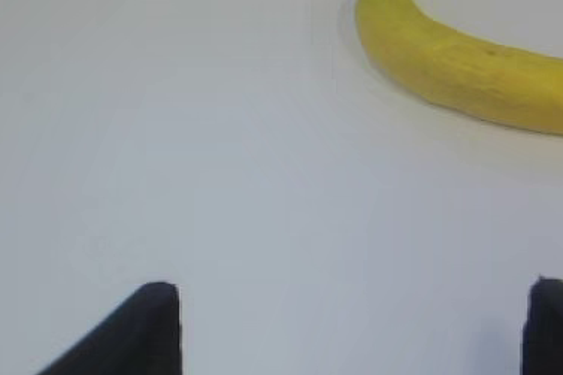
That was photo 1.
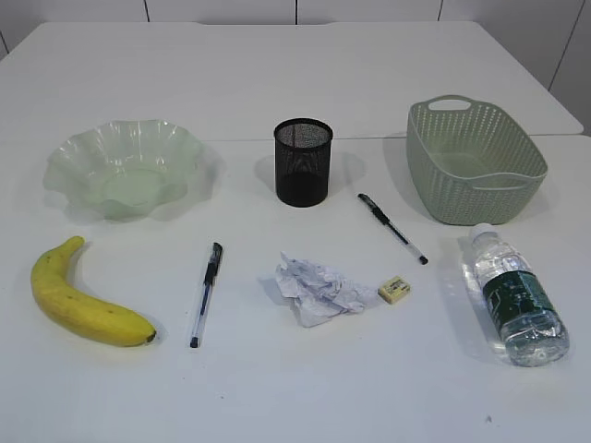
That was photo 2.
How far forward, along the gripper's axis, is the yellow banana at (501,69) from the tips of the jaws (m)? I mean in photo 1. 0.275
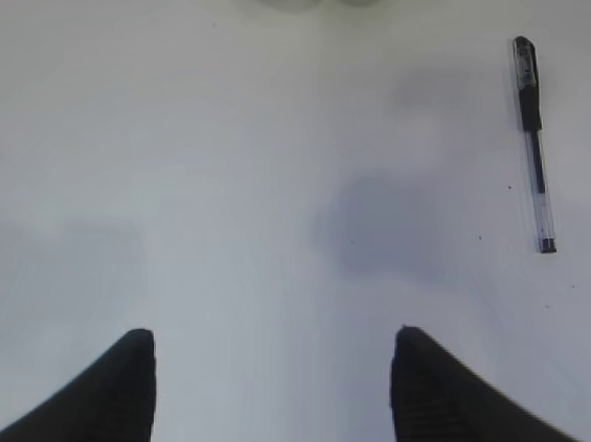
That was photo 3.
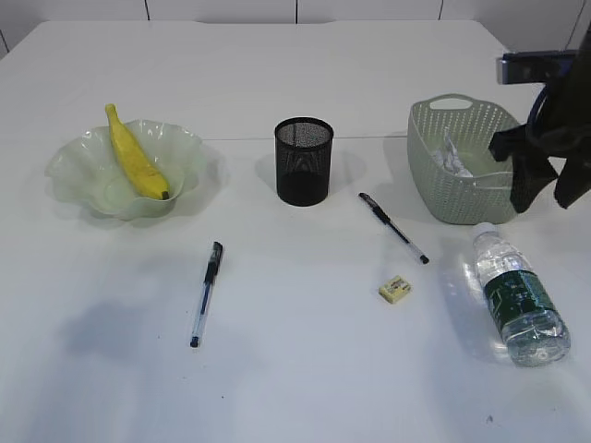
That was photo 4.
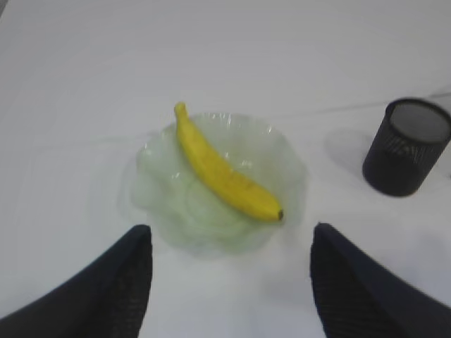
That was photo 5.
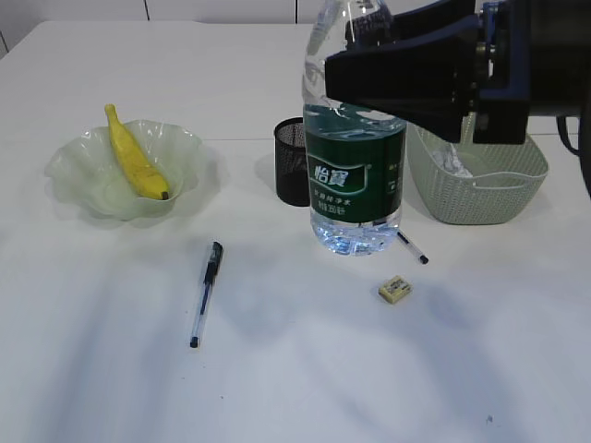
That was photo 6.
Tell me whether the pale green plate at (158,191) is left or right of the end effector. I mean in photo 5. left
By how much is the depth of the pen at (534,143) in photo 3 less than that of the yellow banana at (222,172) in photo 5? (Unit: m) 0.111
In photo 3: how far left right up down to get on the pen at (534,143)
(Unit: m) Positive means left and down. -0.178, -0.002
